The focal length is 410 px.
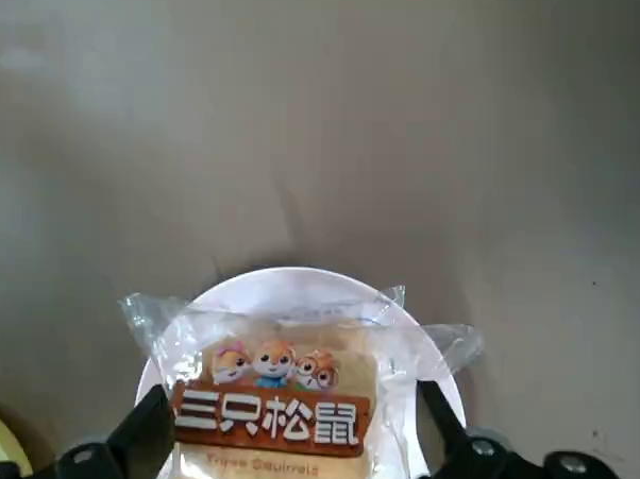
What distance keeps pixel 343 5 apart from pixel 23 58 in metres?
0.22

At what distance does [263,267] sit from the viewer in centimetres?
25.2

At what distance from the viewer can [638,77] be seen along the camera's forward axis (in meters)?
0.23

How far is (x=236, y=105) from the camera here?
26.0 cm

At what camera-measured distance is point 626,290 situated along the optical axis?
22.3cm

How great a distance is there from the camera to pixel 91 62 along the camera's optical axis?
277 mm

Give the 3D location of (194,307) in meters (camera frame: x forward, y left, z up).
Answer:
(0.244, 0.074, -0.040)

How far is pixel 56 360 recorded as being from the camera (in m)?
0.27

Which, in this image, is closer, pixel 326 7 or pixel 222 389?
pixel 222 389

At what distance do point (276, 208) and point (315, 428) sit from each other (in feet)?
0.48

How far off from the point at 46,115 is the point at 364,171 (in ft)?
0.72

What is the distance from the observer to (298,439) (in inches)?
5.27

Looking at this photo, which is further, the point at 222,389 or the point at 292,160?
the point at 292,160

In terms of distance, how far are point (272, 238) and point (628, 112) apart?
0.21 m

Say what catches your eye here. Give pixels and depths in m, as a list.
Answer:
- labelled bread pack (274,408): 0.137 m

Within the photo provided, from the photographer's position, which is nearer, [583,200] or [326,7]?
[583,200]

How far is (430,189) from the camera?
24.1 centimetres

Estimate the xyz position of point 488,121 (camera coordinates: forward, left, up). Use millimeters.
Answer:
(238, -98, 69)
